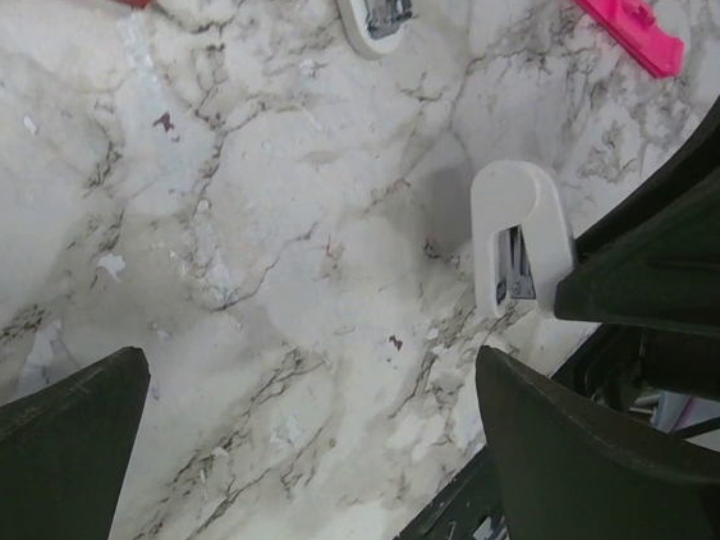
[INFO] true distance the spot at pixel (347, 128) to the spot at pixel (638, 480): 17.6 cm
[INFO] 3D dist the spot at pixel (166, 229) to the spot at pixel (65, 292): 3.6 cm
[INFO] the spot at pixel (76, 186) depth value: 15.4 cm
